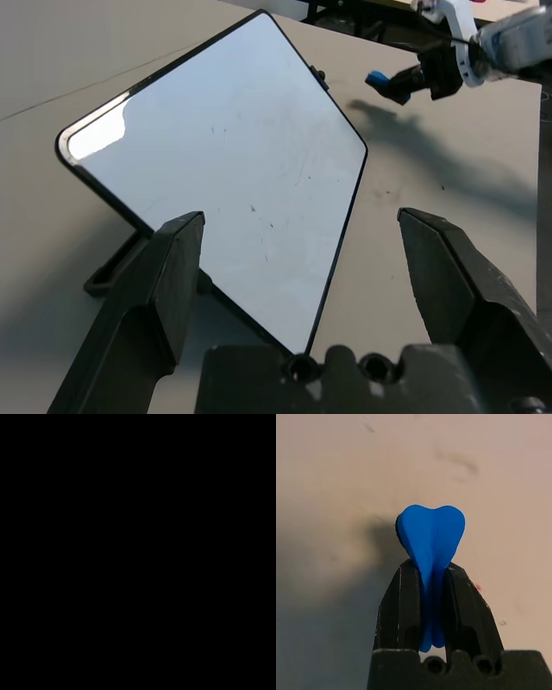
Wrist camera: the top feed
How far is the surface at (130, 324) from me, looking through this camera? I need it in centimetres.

6.3 cm

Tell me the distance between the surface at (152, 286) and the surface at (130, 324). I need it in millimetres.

8 mm

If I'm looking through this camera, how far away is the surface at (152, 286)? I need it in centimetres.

6.8 cm

